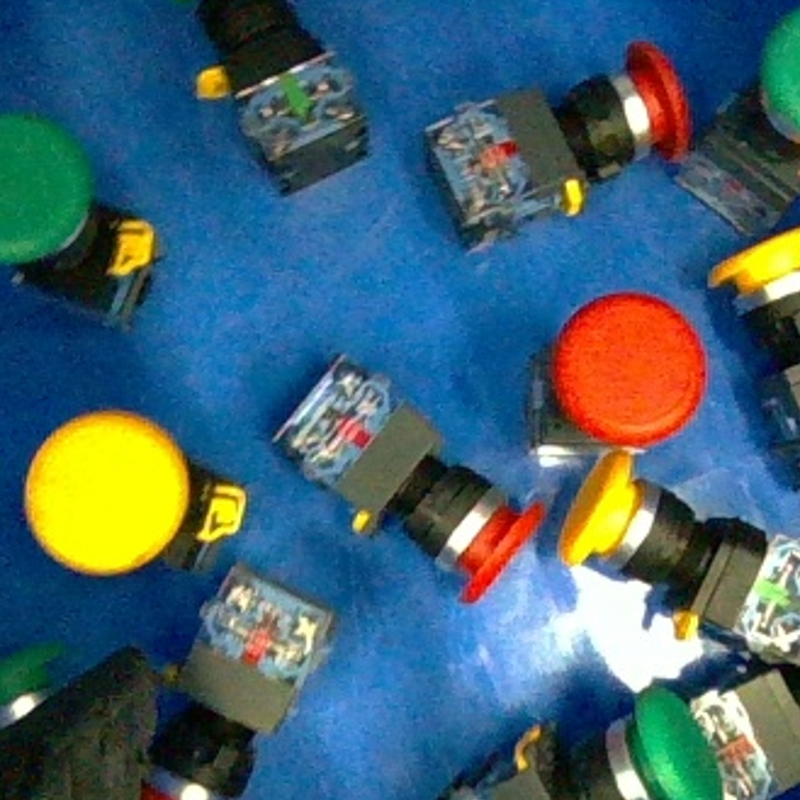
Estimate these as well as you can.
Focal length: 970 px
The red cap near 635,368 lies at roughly 237 millimeters from the camera.
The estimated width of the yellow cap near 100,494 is 40 millimeters.
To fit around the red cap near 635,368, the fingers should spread 39 millimeters.
